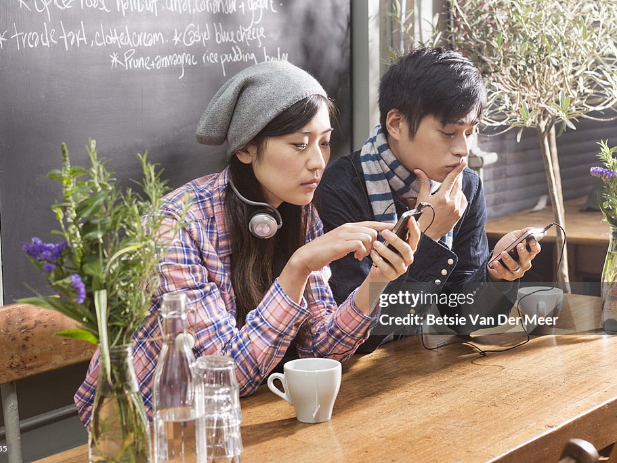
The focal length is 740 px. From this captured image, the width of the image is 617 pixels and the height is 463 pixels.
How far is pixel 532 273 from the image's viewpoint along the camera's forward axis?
3.42 meters

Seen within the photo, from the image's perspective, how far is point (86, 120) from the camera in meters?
1.86

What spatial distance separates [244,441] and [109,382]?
0.32 metres

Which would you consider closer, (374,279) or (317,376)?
(317,376)

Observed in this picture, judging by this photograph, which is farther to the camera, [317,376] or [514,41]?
[514,41]

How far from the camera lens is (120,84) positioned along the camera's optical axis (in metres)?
1.93

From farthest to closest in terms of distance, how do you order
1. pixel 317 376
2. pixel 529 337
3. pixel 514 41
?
pixel 514 41 → pixel 529 337 → pixel 317 376

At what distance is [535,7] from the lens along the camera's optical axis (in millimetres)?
2443

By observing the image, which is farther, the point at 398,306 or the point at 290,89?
the point at 398,306

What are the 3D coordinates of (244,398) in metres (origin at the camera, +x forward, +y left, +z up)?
(1.31, 0.11, -0.29)

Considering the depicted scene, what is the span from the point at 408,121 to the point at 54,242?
92 centimetres

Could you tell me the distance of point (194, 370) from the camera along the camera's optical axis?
892 millimetres

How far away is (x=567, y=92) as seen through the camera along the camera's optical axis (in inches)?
98.1

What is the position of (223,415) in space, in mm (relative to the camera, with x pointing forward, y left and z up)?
(919, 106, -227)

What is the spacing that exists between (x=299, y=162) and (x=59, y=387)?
3.12 ft

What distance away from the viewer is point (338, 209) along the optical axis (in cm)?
184

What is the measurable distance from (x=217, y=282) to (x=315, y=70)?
1255mm

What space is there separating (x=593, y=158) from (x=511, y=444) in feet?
11.1

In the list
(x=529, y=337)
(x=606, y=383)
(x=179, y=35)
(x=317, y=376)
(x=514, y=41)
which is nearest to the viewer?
(x=317, y=376)

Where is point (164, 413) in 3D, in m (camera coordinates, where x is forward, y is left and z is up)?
(0.87, 0.17, -0.21)

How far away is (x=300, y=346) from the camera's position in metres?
1.55

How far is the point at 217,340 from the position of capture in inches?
52.3

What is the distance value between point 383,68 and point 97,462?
2.12 meters
